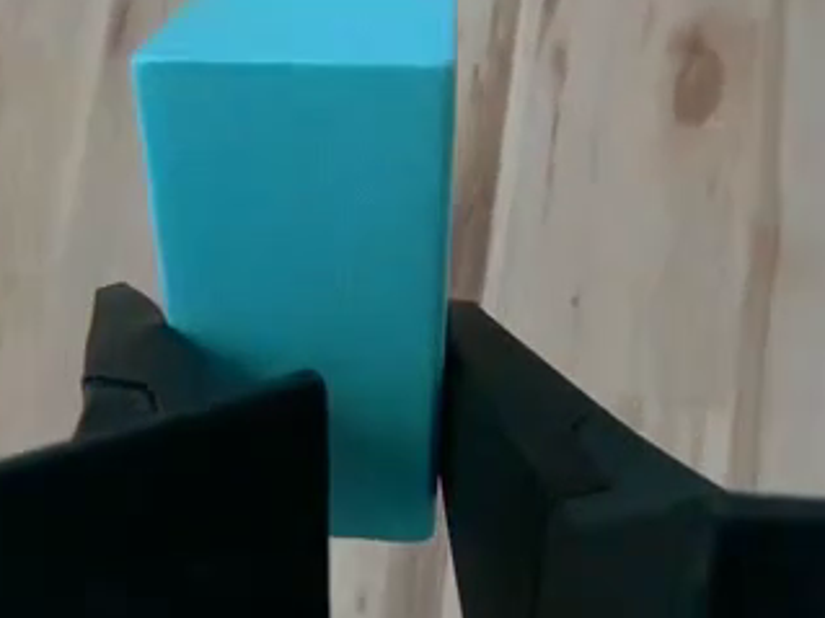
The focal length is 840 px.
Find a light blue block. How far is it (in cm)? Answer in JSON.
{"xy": [296, 68], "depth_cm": 7.5}
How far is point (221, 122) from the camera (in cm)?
7.7
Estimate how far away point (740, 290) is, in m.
0.269
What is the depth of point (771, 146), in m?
0.275
